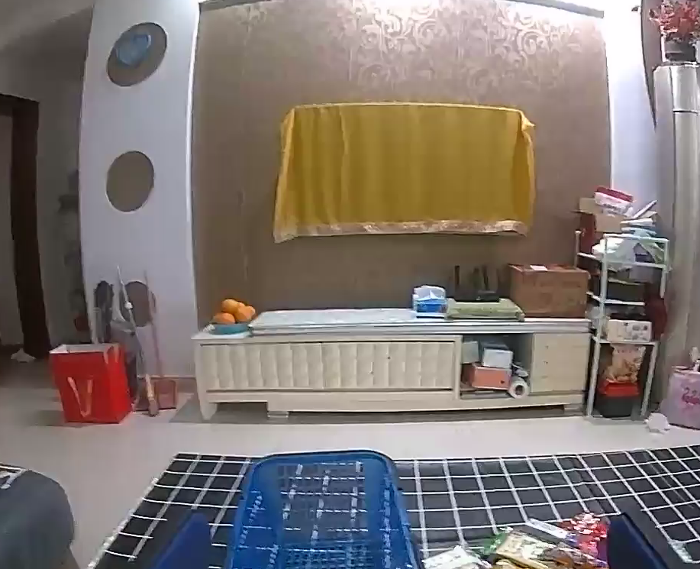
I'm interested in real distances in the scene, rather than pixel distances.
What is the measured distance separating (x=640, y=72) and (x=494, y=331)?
1647mm

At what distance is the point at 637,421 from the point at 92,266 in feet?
9.267

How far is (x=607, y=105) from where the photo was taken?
201.0cm

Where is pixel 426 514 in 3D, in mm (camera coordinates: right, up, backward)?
(106, -328, -607)

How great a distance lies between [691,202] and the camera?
1.685m

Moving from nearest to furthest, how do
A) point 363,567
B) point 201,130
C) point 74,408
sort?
point 363,567 < point 74,408 < point 201,130

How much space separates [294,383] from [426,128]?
49.97 inches

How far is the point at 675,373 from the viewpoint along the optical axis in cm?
167.8

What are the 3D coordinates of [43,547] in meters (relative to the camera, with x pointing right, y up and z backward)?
(-0.594, -0.440, -0.630)

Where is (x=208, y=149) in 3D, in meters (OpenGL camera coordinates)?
(-0.715, 0.695, -2.217)

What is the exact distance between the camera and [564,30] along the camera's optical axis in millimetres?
1987

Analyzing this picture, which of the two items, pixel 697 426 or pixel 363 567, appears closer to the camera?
pixel 363 567

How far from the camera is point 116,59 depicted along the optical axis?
7.037ft

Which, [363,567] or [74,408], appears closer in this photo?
[363,567]

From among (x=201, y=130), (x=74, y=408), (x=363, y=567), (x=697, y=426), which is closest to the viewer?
(x=363, y=567)

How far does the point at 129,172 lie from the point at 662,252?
8.467 ft

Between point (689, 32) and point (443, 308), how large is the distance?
189.6cm

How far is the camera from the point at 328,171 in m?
2.097

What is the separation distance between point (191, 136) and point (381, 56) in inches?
39.18

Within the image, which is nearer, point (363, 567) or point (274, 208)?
point (363, 567)

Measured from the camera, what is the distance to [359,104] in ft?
6.734

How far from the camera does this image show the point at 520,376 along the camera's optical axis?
74.88 inches

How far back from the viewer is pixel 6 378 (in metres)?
2.701
